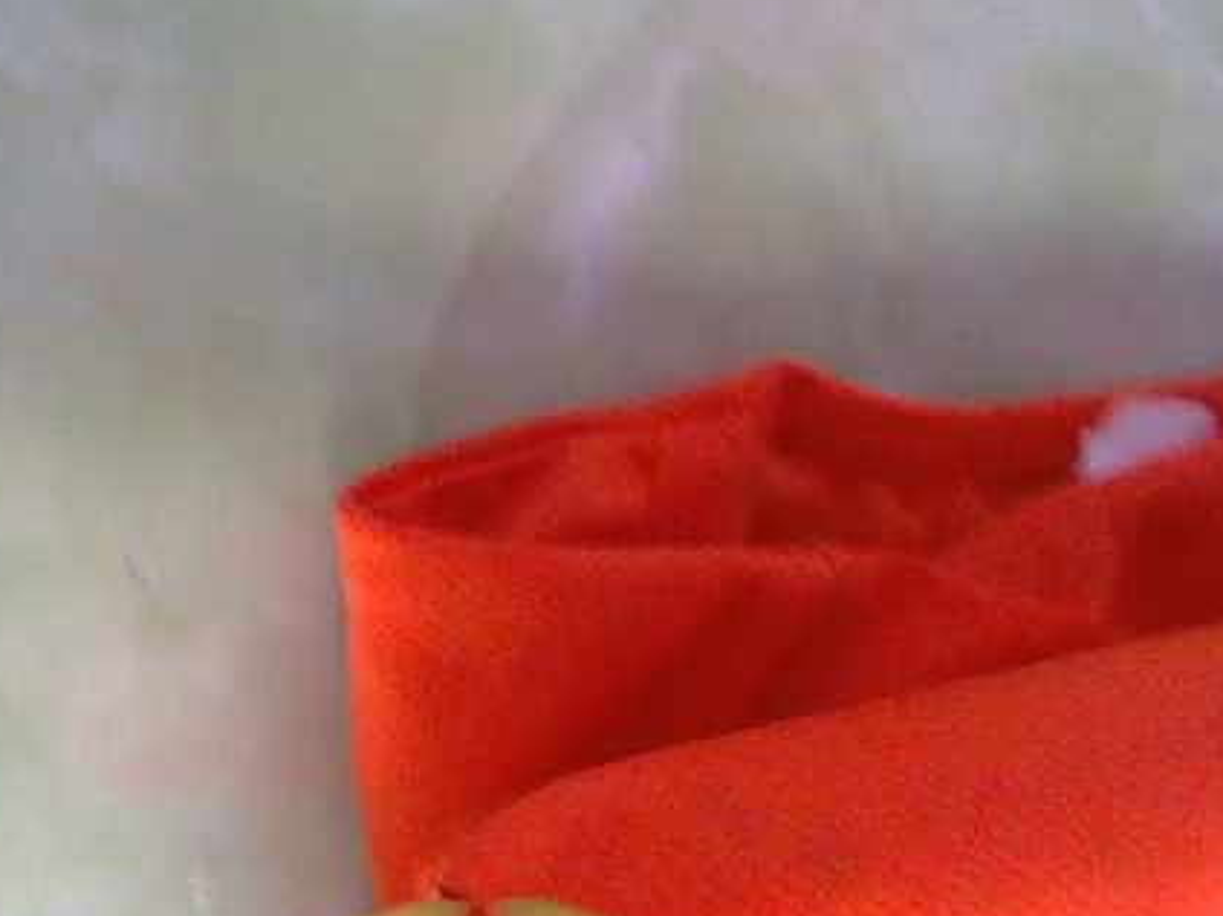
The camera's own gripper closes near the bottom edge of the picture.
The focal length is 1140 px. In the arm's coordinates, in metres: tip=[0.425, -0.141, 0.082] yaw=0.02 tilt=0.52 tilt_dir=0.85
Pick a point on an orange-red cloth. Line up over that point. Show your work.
Orange-red cloth: at (784, 668)
Spot straight below the gripper: (339, 722)
Offset right in the picture ≈ 0.058 m
Offset up in the picture ≈ 0.004 m
Picture right, in the arm's axes = (cos(yaw), sin(yaw)) = (cos(0.02), sin(0.02)) = (1.000, 0.020)
Picture up, in the arm's axes = (-sin(yaw), cos(yaw)) = (-0.020, 1.000)
Move = offset right * picture right + offset up * picture up = 0.058 * (1.000, 0.020) + 0.004 * (-0.020, 1.000) = (0.058, 0.005) m
Target = tip + move = (0.425, -0.141) + (0.058, 0.005) = (0.483, -0.136) m
Length of the move = sqrt(0.058^2 + 0.005^2) = 0.058 m
Lined up before the move (within 0.02 m)? 0.058 >= 0.02, so no
